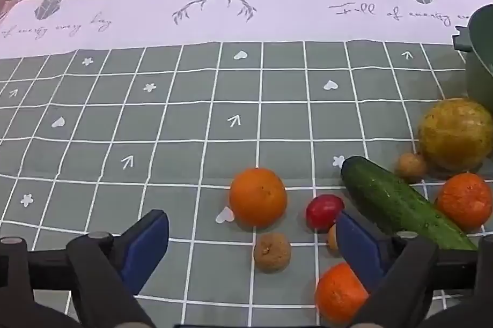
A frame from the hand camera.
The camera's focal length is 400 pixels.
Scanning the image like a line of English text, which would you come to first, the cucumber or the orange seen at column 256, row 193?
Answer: the orange
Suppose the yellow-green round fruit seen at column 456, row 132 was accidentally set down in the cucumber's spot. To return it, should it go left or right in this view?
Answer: right
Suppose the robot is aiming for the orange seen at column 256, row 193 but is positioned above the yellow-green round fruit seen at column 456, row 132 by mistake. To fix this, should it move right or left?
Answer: left
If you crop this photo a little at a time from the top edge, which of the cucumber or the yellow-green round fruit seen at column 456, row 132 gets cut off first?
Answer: the yellow-green round fruit
